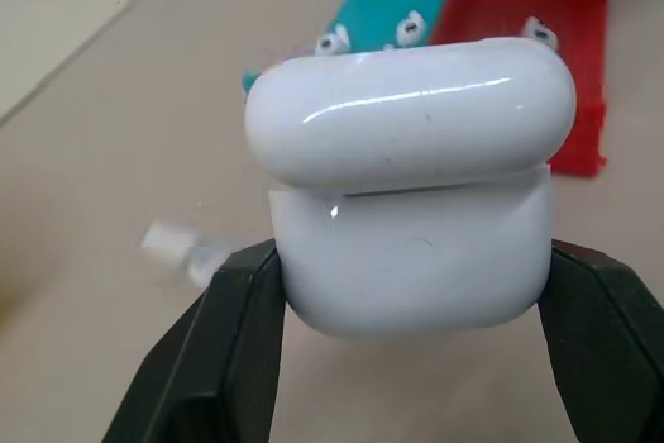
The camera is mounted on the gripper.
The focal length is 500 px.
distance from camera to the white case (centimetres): 8
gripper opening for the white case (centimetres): 5
